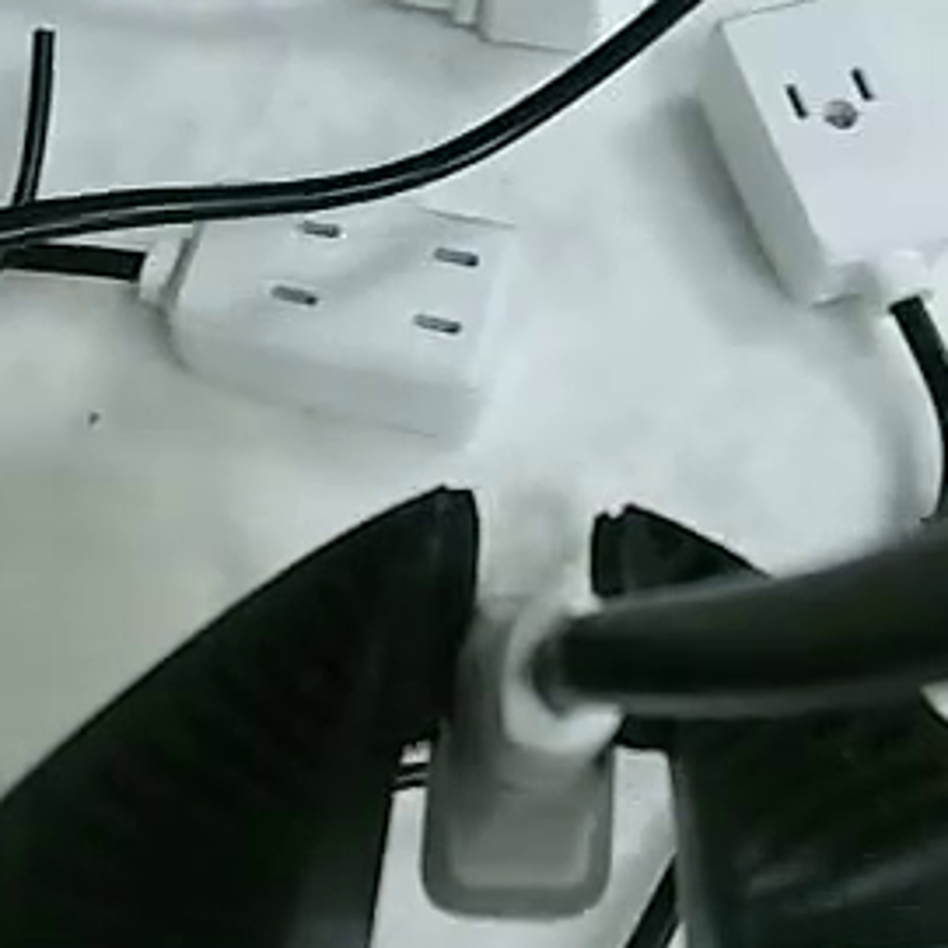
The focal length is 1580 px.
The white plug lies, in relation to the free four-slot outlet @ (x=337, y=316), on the right side of it in the image.
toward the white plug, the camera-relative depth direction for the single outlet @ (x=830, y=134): closer
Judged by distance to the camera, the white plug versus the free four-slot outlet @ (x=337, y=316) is closer.
